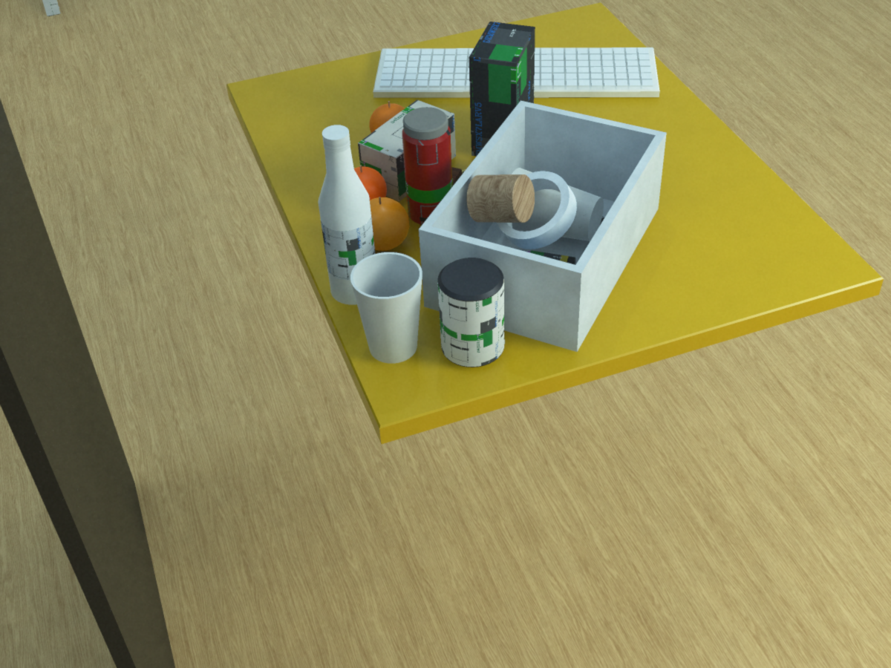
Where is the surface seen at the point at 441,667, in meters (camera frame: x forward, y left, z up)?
(1.990, 0.007, -0.579)

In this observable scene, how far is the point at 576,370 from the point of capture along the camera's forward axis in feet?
4.33

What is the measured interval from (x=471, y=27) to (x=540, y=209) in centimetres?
234.8

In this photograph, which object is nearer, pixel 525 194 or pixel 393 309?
pixel 393 309

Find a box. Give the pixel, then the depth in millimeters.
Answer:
[499,78], 1539 millimeters

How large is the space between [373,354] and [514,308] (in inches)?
6.79

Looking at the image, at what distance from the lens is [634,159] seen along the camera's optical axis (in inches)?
58.46

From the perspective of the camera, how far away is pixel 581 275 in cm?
126.1

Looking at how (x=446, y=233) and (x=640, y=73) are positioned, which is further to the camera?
(x=640, y=73)

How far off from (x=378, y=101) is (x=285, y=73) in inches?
7.05

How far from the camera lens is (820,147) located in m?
3.09

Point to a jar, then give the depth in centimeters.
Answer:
(426,160), 144.5 centimeters

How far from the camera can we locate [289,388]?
250.0 cm

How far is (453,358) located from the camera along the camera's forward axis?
4.341 feet

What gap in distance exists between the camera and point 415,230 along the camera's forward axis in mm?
1519

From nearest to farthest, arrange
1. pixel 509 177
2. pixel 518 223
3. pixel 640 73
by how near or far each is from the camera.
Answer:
pixel 509 177 → pixel 518 223 → pixel 640 73

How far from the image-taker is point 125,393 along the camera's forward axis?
8.229 ft

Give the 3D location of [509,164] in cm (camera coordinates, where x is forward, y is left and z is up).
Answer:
(151.6, -8.5, 22.4)

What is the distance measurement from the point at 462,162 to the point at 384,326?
42.4cm
